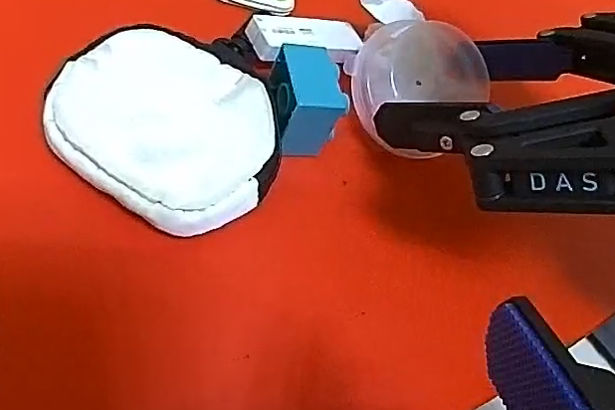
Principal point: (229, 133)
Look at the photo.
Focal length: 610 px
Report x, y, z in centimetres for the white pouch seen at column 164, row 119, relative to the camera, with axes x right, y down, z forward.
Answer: -2.7, -0.7, 21.6
